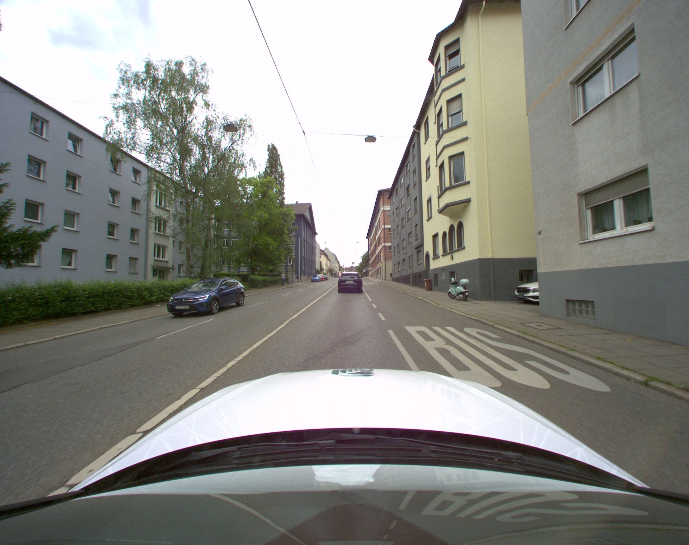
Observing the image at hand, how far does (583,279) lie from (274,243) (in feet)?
94.9

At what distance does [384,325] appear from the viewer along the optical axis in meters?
7.44

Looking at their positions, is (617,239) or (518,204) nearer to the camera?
(617,239)

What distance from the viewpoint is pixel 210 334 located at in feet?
22.4

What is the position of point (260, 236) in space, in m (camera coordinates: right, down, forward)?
(-10.65, -4.05, 30.83)

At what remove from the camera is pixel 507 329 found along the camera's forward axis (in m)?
6.89

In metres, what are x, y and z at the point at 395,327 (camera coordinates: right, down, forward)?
(1.32, 1.58, 7.36)

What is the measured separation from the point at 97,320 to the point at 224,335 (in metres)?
6.79

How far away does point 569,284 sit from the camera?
741 centimetres

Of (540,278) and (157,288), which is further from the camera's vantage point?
(157,288)

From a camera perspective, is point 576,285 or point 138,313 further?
point 138,313

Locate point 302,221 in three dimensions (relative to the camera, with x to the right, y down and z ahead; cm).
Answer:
(-986, -1029, 5383)

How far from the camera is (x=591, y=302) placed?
271 inches

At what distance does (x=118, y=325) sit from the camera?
8971 millimetres

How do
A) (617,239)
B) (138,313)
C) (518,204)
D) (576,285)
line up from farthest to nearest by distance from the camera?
(518,204) → (138,313) → (576,285) → (617,239)

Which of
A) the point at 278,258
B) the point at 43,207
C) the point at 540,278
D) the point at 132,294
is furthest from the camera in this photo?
the point at 278,258

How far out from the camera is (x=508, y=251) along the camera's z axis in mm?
12970

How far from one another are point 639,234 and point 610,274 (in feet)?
3.52

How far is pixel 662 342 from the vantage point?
512 centimetres

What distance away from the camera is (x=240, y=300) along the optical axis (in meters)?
13.2

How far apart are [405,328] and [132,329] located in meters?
8.63

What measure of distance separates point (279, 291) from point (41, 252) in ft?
53.3

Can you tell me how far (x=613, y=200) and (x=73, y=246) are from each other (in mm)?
28779
